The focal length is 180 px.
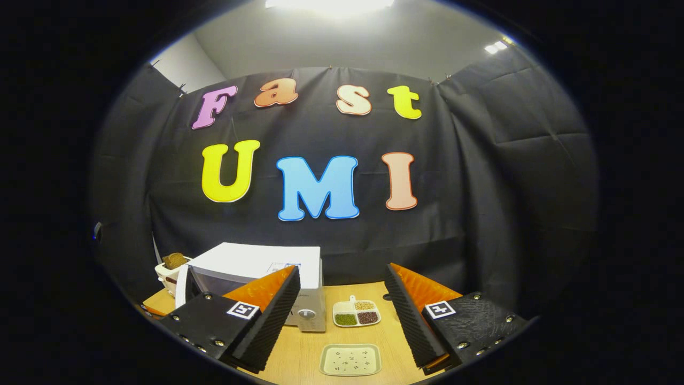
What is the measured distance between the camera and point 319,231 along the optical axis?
0.669 m

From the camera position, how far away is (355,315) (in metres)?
0.437

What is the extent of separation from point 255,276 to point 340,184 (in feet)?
1.610

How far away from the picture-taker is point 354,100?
2.299 ft

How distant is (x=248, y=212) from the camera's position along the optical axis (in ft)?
2.048

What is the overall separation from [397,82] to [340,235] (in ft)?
3.189

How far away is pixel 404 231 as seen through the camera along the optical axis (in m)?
0.706

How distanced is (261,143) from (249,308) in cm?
71.7

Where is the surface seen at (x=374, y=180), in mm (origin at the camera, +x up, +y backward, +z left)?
(75, -702, -133)

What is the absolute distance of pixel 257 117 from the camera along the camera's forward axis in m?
0.625

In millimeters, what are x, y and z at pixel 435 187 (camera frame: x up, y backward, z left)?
(45, -727, -445)

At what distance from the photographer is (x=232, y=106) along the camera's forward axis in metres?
0.601

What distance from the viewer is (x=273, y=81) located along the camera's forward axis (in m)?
0.633

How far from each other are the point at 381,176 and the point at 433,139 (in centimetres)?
37.5

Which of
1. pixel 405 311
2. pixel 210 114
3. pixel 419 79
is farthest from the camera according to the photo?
pixel 419 79

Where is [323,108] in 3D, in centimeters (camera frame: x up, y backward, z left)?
(45.3, -67.5, 9.0)

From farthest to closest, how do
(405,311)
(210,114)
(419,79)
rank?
(419,79)
(210,114)
(405,311)

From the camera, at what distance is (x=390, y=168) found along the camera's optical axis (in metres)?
0.711

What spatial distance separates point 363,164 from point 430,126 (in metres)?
0.458

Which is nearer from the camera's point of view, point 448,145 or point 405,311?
point 405,311

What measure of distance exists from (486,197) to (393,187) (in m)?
0.453

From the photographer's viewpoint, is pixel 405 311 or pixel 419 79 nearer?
pixel 405 311
